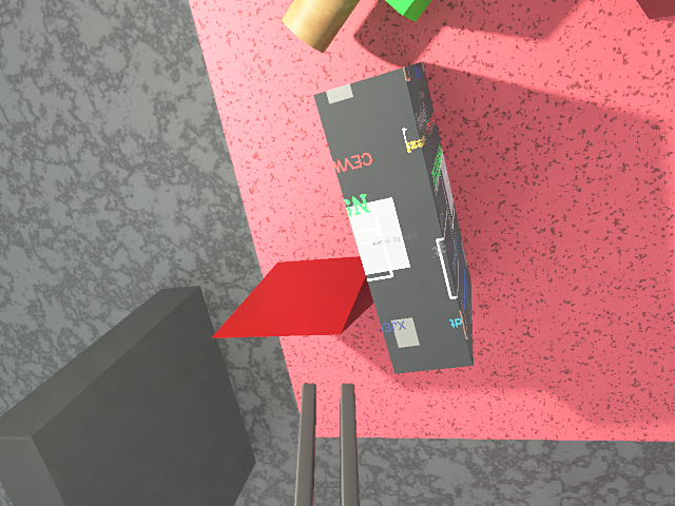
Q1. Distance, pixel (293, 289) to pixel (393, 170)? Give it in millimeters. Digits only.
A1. 199

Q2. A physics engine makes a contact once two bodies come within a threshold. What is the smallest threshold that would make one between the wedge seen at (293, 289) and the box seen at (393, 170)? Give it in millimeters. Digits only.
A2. 32

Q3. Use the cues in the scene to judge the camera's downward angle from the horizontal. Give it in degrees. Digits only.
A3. 64

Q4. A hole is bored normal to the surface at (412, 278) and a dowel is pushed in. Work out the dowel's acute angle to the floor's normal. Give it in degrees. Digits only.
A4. 0

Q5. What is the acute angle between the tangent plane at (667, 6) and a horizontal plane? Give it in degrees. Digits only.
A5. 90

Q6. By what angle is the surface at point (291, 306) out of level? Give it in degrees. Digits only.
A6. 90

